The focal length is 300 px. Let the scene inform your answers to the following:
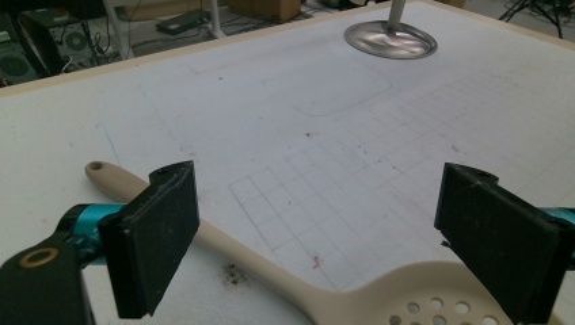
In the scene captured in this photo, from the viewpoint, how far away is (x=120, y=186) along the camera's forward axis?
0.741 feet

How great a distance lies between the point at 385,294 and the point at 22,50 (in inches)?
61.17

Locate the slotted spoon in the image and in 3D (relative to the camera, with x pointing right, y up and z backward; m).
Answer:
[262,267], at (-0.016, -0.066, -0.183)

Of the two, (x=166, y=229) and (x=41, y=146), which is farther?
(x=41, y=146)

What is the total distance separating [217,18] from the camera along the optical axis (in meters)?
1.872

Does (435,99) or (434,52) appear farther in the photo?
(434,52)

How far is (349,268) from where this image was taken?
19.8cm

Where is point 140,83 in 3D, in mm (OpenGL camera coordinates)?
(-184, 99, -366)

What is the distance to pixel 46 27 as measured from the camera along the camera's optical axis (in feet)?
4.089

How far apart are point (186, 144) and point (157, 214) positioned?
0.742 feet

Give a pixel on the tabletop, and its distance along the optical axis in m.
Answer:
[339, 136], 0.300 m

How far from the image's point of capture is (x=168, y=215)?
0.254 feet

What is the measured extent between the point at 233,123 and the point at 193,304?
0.183 meters

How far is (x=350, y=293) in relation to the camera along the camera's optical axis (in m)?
0.177

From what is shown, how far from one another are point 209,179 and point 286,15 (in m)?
2.298

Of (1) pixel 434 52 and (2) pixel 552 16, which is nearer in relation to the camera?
(1) pixel 434 52

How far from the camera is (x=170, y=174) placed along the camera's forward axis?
8.7 cm

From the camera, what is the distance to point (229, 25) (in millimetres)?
2193

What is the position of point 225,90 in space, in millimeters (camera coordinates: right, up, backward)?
(-75, 88, -358)
